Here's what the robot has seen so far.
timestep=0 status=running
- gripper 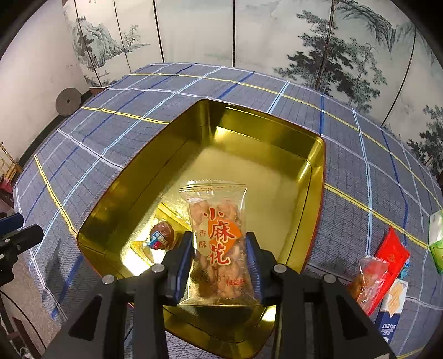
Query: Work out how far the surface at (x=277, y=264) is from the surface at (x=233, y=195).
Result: 67 millimetres.
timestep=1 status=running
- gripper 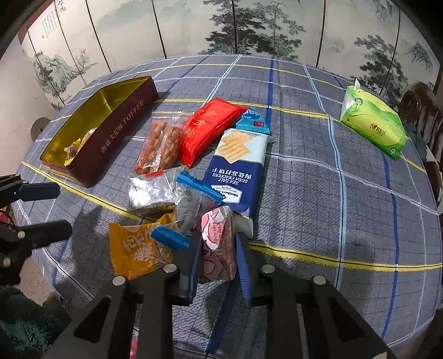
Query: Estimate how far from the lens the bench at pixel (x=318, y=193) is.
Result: 159 millimetres.
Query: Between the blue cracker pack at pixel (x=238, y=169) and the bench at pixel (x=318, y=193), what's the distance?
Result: 91 millimetres.
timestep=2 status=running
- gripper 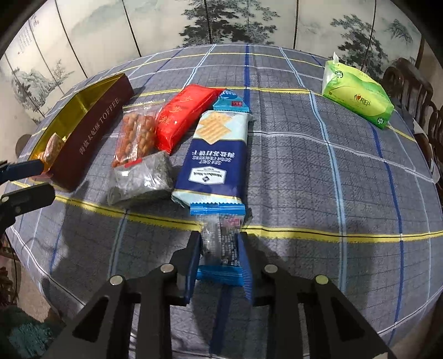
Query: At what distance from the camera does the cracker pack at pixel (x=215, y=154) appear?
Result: 149 millimetres.
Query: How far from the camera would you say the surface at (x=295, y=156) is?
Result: 159 millimetres.
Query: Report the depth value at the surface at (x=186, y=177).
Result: 142 millimetres.
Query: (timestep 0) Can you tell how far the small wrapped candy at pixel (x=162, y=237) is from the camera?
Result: 138 millimetres.
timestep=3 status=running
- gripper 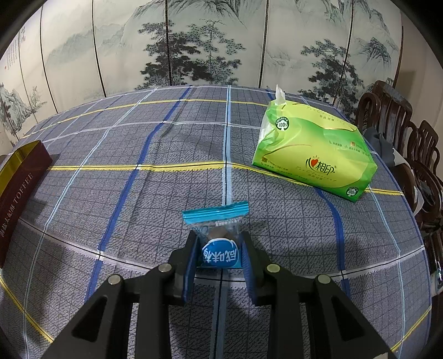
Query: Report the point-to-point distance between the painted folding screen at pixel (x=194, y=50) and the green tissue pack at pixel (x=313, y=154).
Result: 856 millimetres.
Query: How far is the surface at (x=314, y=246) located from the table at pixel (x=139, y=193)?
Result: 168 millimetres.
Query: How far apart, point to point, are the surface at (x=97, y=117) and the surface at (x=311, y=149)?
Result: 417 millimetres.
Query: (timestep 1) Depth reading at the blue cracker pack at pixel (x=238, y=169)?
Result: 166 millimetres.
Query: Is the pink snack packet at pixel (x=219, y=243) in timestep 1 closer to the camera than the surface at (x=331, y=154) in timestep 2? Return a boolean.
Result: True
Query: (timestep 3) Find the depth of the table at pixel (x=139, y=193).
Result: 154 millimetres.
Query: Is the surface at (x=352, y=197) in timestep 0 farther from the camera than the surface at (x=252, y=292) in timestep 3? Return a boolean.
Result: True
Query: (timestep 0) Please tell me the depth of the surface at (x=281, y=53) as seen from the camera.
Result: 610 millimetres.
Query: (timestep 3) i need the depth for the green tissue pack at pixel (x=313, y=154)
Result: 138 millimetres.
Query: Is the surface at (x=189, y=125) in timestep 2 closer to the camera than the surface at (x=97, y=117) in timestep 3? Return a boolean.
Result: True
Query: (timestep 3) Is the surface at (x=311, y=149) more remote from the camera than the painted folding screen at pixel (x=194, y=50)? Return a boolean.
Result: False
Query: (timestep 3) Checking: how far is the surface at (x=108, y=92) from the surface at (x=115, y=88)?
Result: 68 millimetres.
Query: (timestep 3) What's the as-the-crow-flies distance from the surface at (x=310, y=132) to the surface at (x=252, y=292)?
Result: 146 millimetres.
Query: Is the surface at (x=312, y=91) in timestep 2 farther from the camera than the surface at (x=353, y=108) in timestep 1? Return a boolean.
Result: True
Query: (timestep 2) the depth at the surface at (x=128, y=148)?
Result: 160 millimetres.
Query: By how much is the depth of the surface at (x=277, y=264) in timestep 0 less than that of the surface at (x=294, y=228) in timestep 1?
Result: 65 millimetres.
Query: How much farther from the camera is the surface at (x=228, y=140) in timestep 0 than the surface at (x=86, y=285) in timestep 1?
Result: 111 millimetres.
